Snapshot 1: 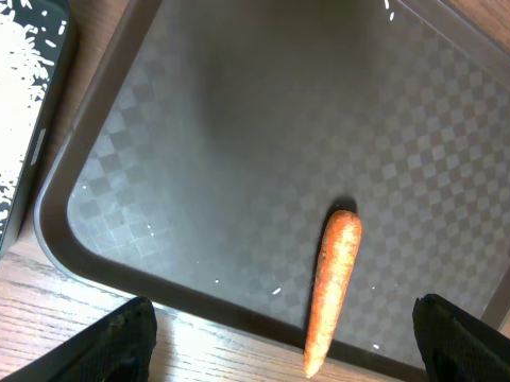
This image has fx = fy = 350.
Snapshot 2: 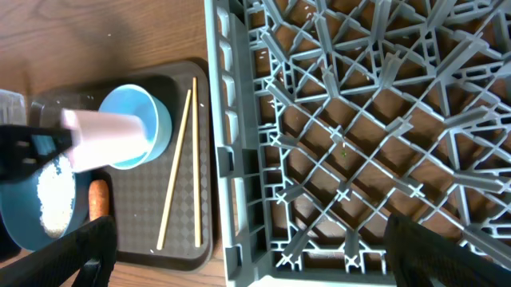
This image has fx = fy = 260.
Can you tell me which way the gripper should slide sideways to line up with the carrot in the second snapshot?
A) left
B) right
A
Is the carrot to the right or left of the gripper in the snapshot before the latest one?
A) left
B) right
B
